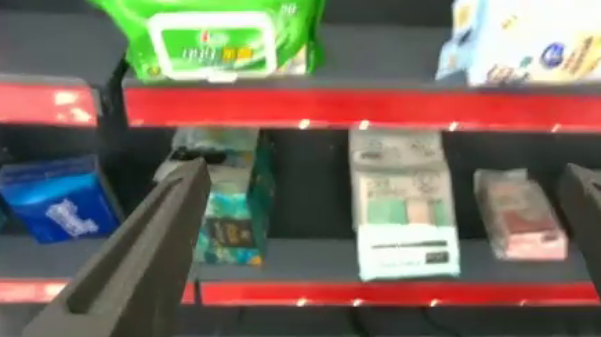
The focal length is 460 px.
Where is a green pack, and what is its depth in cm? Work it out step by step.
Pixel: (217, 25)
Endpoints: (119, 26), (317, 20)
Size in the image = sqrt((317 - 119)**2 + (26 - 20)**2) = 198 px
Real size ~ 18.5 cm
Depth = focal length * real size / size in the image = 460 * 18.5 / 198 = 43.0 cm
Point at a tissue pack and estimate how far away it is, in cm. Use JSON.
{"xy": [57, 192], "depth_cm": 74.5}
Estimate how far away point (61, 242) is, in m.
0.844
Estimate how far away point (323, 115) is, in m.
0.494
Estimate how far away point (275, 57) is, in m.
0.457
